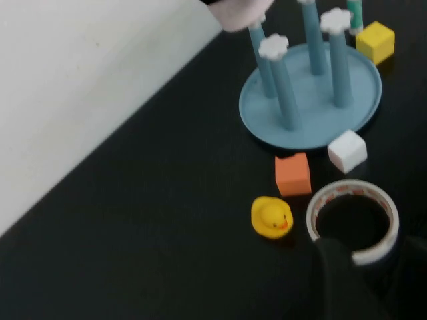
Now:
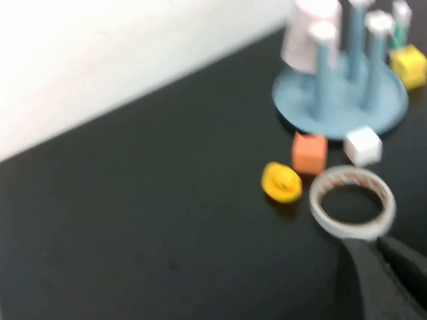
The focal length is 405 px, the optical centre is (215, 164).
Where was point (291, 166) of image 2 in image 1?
[278, 194]
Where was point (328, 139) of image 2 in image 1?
[309, 152]
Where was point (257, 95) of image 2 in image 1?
[223, 116]
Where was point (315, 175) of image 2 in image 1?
[304, 198]
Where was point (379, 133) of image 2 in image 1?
[361, 128]
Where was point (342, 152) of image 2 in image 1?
[327, 159]
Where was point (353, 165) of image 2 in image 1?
[341, 173]
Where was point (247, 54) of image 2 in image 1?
[202, 69]
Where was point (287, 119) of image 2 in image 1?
[261, 138]
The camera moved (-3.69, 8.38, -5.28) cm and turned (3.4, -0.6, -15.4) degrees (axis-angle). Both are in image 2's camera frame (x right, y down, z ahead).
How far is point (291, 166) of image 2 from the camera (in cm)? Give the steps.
In image 1: (278, 194)
Lens distortion: small
With the camera's turn undone = (278, 194) rotated by (-3.4, 0.6, 15.4) degrees = (269, 234)
Parallax in y = 234 - 166 = 68 px
Pixels from centre = 234 - 164 = 70 px
Depth = (focal length · move down - pixels from centre · move ahead) / parallax = (405 · 8.38 - 70 · (-5.28)) / 68 = (3393.9 - (-369.6)) / 68 = 3763.5 / 68 = 55.3 cm
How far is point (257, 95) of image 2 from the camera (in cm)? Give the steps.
In image 1: (223, 116)
Lens distortion: small
With the camera's turn undone = (223, 116) rotated by (-3.4, 0.6, 15.4) degrees = (236, 144)
Parallax in y = 144 - 95 = 49 px
Pixels from centre = 144 - 164 = -20 px
Depth = (focal length · move down - pixels from centre · move ahead) / parallax = (405 · 8.38 - (-20) · (-5.28)) / 49 = (3393.9 - 105.6) / 49 = 3288.3 / 49 = 67.1 cm
